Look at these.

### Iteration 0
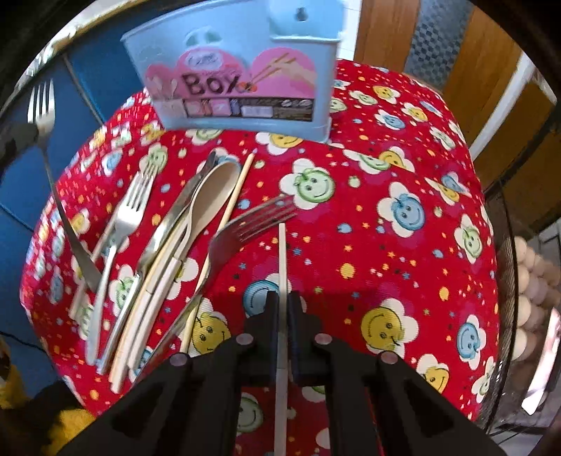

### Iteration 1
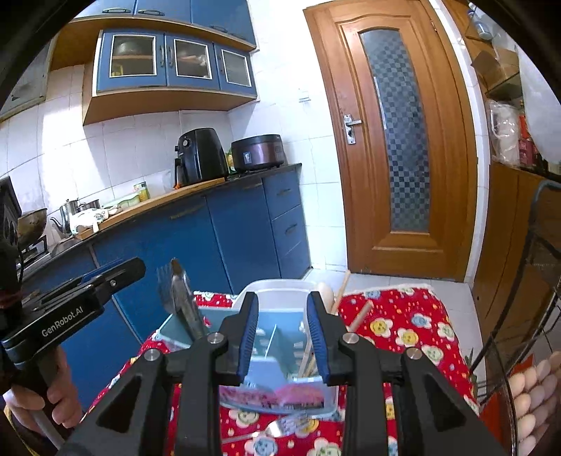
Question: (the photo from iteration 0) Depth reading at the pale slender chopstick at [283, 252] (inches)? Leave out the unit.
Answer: 5.2

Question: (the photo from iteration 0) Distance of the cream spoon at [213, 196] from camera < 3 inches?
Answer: No

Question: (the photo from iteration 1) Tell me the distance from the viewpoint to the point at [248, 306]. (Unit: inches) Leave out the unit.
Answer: 4.0

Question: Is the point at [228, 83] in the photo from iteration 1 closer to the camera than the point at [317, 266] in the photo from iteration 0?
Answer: No

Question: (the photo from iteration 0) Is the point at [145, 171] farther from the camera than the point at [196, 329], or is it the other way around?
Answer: point at [145, 171]

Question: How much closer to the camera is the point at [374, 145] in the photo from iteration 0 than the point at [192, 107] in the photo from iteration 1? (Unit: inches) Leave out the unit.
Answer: 36.1

